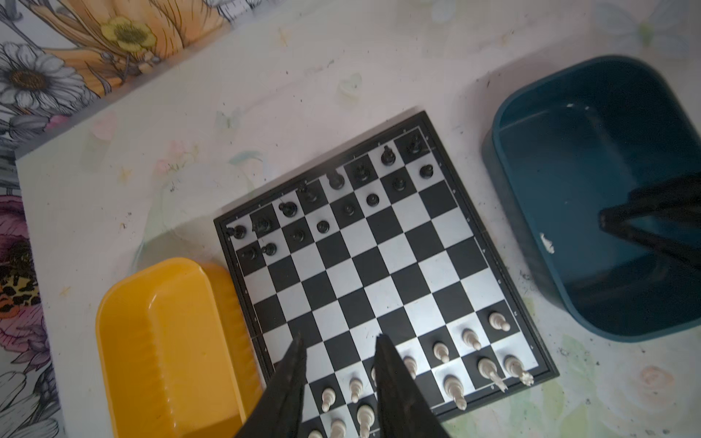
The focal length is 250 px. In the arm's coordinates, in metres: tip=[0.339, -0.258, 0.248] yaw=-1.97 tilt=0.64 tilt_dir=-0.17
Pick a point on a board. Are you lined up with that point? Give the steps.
Board: pixel (379, 243)
Spot straight below the gripper: (368, 283)
Error right in the picture ≈ 0.015 m
Error up in the picture ≈ 0.046 m
Picture right, in the arm's axes = (cos(yaw), sin(yaw)) = (cos(-1.97), sin(-1.97)) = (-0.389, -0.921)
Picture up, in the arm's axes = (-sin(yaw), cos(yaw)) = (0.921, -0.389)
Move = error right * picture right + error up * picture up = 0.015 * (-0.389, -0.921) + 0.046 * (0.921, -0.389) = (0.037, -0.032) m
New position = tip + move = (0.339, -0.258) + (0.037, -0.032) = (0.376, -0.290) m
Distance to move = sqrt(0.037^2 + (-0.032)^2) = 0.049 m
Lined up (within 0.02 m)? 0.049 >= 0.02, so no
